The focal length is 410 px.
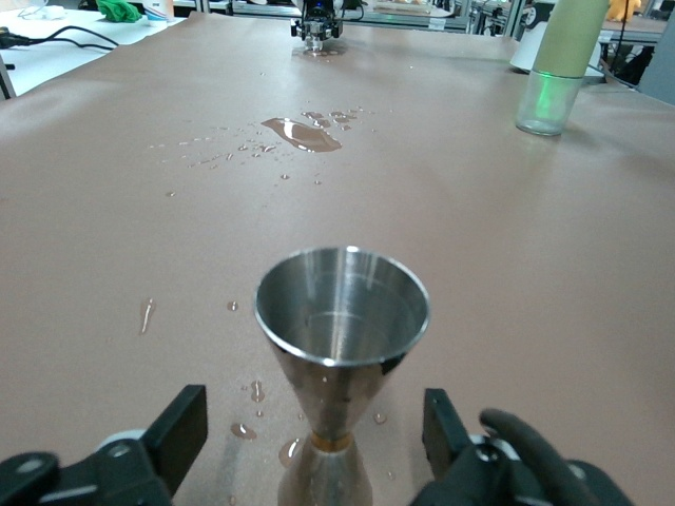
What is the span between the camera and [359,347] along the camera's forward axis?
135 millimetres

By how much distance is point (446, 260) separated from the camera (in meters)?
0.334

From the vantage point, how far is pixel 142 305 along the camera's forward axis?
0.269m

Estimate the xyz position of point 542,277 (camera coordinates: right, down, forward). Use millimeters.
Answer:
(161, 16, 324)

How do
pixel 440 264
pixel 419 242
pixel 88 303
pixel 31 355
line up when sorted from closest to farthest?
pixel 31 355
pixel 88 303
pixel 440 264
pixel 419 242

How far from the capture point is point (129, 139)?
494 mm

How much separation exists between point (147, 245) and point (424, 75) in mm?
782

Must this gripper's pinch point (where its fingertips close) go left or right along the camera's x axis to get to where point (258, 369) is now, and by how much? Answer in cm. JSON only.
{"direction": "left", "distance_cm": 3.7}

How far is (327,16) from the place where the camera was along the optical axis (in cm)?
102.8

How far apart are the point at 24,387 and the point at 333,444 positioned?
0.177 m

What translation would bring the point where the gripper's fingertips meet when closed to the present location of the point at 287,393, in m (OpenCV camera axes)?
(-0.019, 0.012, 0.058)

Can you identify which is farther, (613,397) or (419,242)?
(419,242)

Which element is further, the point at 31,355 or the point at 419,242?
the point at 419,242

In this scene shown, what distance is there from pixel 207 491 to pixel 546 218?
1.225 feet

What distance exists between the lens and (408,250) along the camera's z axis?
34.2 centimetres

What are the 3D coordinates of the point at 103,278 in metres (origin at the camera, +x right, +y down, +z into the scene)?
(-0.168, 0.015, 0.288)

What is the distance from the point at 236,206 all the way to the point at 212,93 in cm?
39.1

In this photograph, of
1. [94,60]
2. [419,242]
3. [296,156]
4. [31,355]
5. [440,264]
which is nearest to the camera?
[31,355]

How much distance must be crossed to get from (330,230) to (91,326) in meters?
0.194

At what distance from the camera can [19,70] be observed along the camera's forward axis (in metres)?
0.740

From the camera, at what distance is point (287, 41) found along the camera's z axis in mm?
1153

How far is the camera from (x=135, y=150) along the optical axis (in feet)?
1.548

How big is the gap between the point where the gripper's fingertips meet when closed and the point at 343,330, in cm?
4.8

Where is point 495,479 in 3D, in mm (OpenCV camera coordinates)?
(37, 54, 98)

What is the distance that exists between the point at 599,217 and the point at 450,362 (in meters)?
0.276

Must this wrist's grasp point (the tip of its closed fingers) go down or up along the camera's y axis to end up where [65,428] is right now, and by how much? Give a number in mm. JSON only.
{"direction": "down", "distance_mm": 21}
